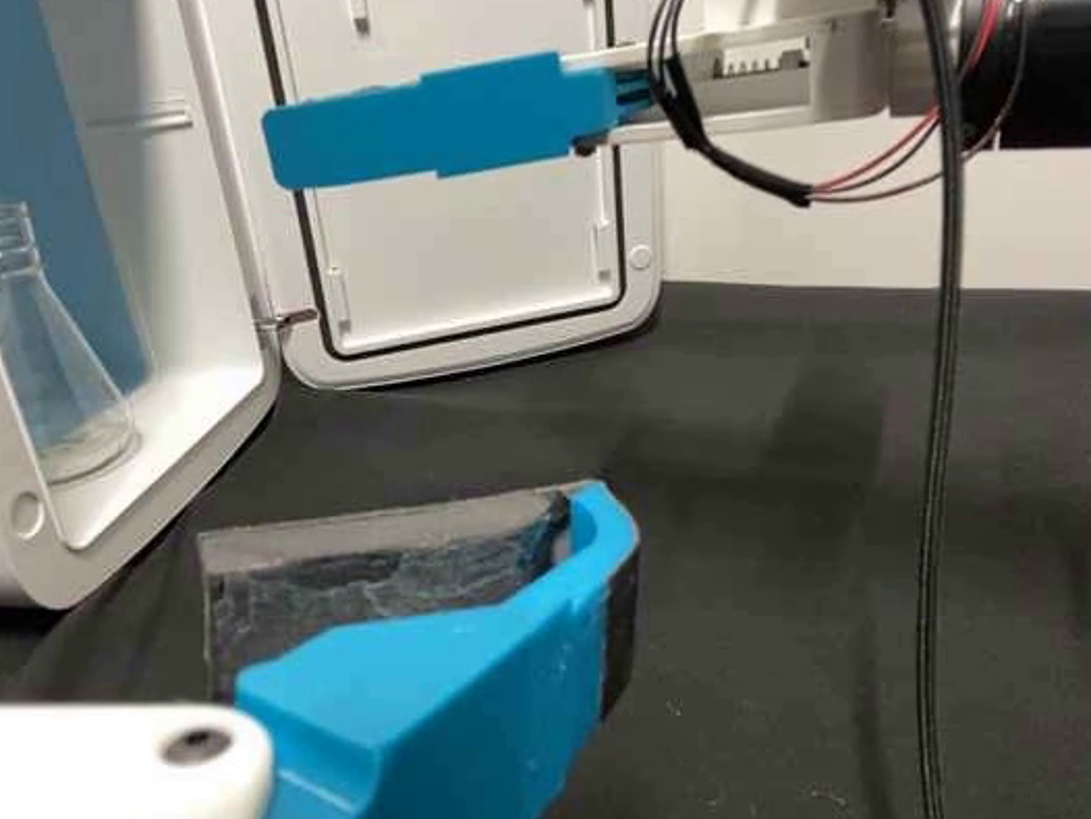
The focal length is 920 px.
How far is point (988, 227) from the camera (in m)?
0.657
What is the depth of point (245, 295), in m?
0.581
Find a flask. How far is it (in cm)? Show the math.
Position in the image: (38, 355)
Opposite edges: (3, 203), (95, 469)
Size in the image = sqrt((95 - 3)**2 + (469 - 203)**2) = 281 px
Actual size ~ 13.9 cm
Depth = focal length * actual size / size in the image = 920 * 13.9 / 281 = 45.5 cm
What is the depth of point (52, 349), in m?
0.475
